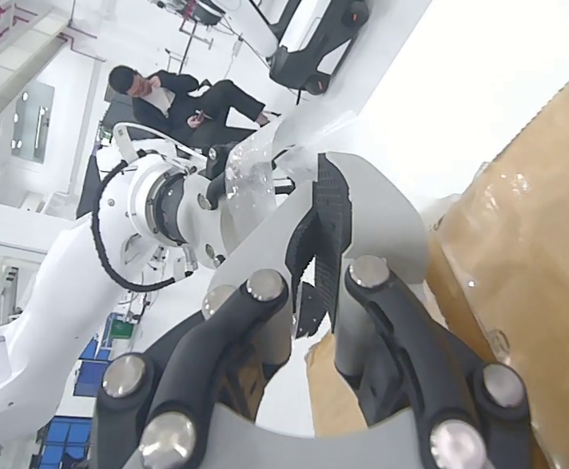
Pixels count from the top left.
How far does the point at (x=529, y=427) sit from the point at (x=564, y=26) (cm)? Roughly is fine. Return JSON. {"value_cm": 35}
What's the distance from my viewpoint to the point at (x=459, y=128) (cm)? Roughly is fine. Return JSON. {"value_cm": 37}
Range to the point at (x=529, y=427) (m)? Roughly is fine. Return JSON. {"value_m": 0.06}
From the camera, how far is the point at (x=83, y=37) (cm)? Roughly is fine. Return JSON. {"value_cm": 629}
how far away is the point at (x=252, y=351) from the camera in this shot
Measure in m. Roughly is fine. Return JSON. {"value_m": 0.08}
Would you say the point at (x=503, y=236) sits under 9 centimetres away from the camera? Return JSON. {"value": false}
